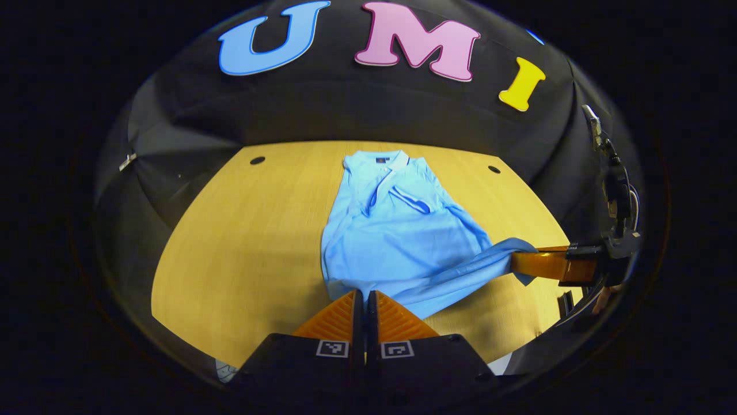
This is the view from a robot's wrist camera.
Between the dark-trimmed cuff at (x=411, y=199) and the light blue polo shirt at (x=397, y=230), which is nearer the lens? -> The light blue polo shirt
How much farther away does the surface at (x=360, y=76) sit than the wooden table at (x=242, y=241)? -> About 8.9cm
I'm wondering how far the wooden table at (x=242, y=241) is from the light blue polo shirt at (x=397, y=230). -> About 28.5cm
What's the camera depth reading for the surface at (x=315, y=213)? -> About 34.1cm
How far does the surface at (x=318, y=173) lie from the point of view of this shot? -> About 44.2cm
